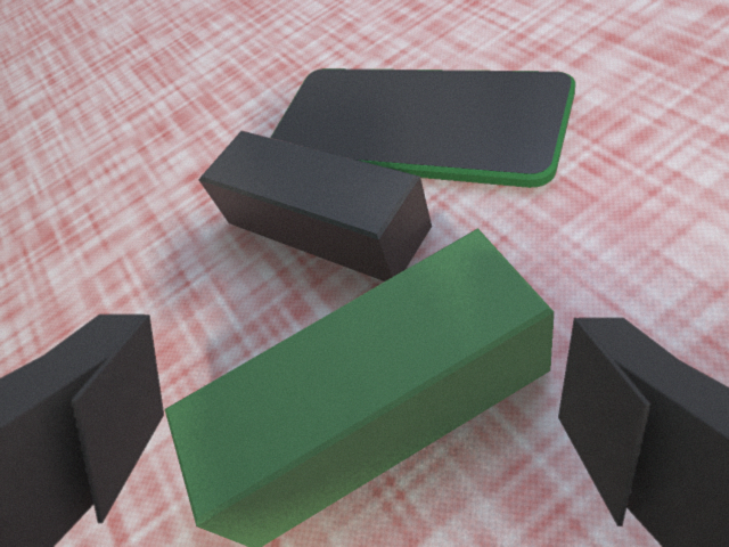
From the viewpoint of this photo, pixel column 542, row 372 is 18.9 centimeters away.
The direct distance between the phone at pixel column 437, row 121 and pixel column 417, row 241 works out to 7.1 centimeters.
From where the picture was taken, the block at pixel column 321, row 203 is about 21.8 centimeters away.
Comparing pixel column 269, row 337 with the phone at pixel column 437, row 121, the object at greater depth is the phone at pixel column 437, row 121.
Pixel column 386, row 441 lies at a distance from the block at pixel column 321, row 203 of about 9.6 centimeters.
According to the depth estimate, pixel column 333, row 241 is 22.4 centimeters from the camera.
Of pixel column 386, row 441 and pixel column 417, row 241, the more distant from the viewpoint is pixel column 417, row 241.
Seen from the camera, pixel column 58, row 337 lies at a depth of 25.9 centimeters.
